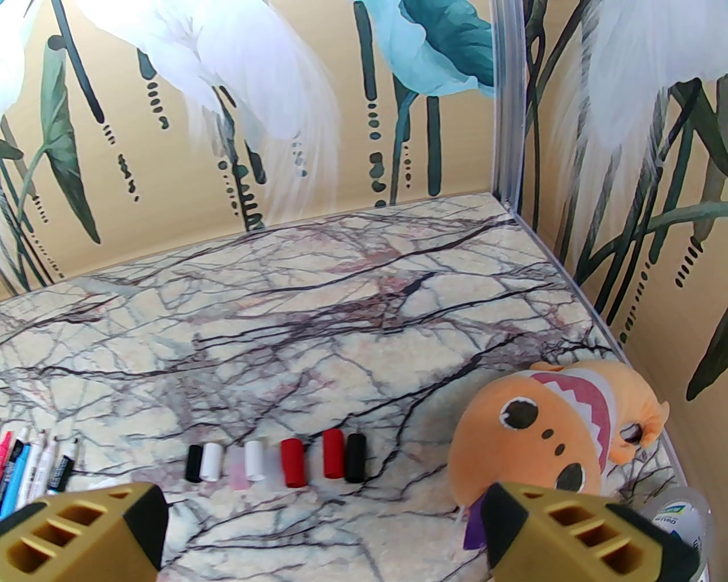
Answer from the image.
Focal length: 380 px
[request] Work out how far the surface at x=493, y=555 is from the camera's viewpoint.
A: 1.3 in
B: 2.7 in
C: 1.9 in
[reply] B
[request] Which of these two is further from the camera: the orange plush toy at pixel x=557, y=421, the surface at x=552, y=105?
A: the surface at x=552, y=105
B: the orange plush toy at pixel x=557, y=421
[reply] A
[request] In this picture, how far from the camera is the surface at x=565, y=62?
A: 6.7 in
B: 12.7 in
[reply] B
